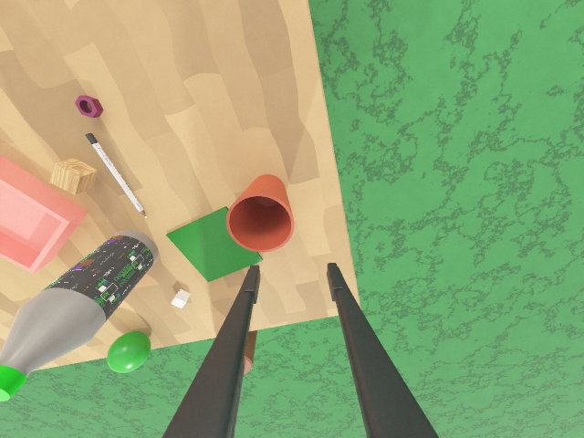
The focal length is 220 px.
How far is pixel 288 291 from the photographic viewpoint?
15.31 inches

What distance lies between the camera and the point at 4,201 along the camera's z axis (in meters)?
0.299

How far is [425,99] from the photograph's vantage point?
794 mm

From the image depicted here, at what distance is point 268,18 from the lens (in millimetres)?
214

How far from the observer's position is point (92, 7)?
0.209 metres

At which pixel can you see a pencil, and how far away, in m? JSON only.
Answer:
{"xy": [115, 172], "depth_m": 0.278}

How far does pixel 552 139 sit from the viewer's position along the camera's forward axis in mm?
863

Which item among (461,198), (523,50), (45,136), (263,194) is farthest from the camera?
(461,198)

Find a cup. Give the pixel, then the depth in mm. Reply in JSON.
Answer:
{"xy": [261, 215], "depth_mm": 283}

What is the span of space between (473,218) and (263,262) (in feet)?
3.679

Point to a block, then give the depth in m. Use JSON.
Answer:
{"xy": [181, 298], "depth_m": 0.371}

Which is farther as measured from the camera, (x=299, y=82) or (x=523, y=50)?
(x=523, y=50)

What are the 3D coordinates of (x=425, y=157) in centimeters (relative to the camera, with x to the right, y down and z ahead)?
(54.2, -25.0, 89.2)

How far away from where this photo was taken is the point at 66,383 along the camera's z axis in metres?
1.692

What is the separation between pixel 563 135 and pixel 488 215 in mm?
380

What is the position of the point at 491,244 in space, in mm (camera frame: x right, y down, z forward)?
(997, 126, 1100)

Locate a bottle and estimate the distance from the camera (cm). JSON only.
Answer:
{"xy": [73, 307], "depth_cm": 21.8}

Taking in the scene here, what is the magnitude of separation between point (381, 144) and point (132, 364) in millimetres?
967

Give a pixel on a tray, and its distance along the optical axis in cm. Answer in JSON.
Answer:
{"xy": [30, 221], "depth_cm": 31.4}

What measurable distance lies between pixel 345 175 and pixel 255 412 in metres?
2.232

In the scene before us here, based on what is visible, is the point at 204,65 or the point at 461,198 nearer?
the point at 204,65

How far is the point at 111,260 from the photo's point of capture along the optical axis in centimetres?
27.3

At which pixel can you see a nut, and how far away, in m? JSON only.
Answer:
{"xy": [84, 108], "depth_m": 0.244}
